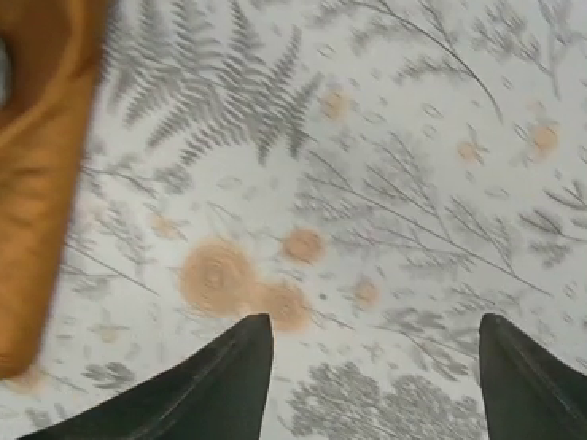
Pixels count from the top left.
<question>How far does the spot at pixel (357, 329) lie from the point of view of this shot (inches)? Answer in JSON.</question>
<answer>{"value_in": 14.2}</answer>
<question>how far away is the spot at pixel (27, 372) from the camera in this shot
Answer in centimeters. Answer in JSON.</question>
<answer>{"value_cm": 40.8}</answer>
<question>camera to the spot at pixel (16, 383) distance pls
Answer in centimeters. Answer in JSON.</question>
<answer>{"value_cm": 41.1}</answer>
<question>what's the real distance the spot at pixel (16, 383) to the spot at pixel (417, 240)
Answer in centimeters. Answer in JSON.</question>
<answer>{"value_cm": 26.6}</answer>
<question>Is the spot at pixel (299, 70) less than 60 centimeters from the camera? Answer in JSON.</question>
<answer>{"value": true}</answer>
